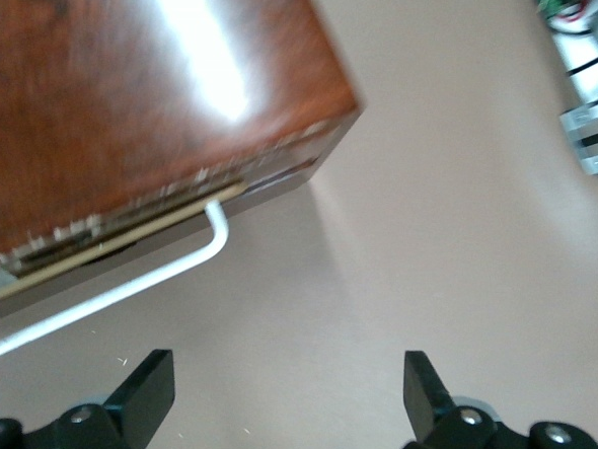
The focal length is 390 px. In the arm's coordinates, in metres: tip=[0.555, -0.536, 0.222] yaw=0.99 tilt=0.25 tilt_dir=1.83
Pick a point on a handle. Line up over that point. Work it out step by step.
Handle: at (92, 305)
Spot straight below the gripper: (266, 308)
Offset right in the image ≈ -0.115 m
Offset up in the image ≈ 0.020 m
Image right, in the arm's axes = (cos(yaw), sin(yaw)) = (cos(0.99), sin(0.99)) = (0.549, 0.836)
Image up, in the arm's axes = (-sin(yaw), cos(yaw)) = (-0.836, 0.549)
Move = offset right × image right + offset up × image up = -0.115 × (0.549, 0.836) + 0.020 × (-0.836, 0.549) = (-0.080, -0.085) m
Target = tip + move = (0.555, -0.536) + (-0.080, -0.085) = (0.475, -0.621) m
Length of the move = √((-0.080)² + (-0.085)²) = 0.117 m
Already lined up (within 0.02 m)? 0.117 ≥ 0.02, so no
